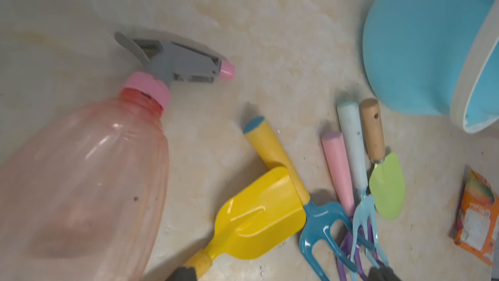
If the bottle seen at <41, 256> is struck on the side facing away from the yellow scoop seen at <260, 217>, which way does it get knocked from the camera's view, left or right?
Answer:
right
Using column numbers that increase to the right, is the column of the yellow scoop seen at <260, 217> the smaller number compared with the bottle seen at <41, 256>?
Answer:
no
If the only one of the bottle seen at <41, 256> and the yellow scoop seen at <260, 217> left unmoved is the one nearest the lens, is the bottle seen at <41, 256> left unmoved?
Answer:
yes
With two side-by-side cameras at this spot, which would have the bigger pixel offset between views: the yellow scoop seen at <260, 217> or the bottle seen at <41, 256>?
Answer:
the bottle
